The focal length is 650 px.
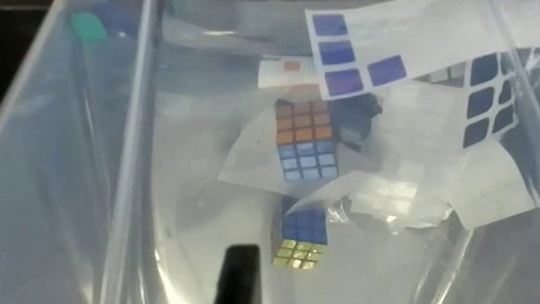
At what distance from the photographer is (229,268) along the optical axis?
139 millimetres

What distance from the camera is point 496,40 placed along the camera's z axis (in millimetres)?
289

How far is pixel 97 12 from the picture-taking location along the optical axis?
12.16 inches

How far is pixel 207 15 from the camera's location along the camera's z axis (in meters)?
0.320

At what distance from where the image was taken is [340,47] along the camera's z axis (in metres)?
0.312

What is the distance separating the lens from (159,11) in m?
0.314

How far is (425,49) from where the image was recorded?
0.301 meters

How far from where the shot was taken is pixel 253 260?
0.473ft

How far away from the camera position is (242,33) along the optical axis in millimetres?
317
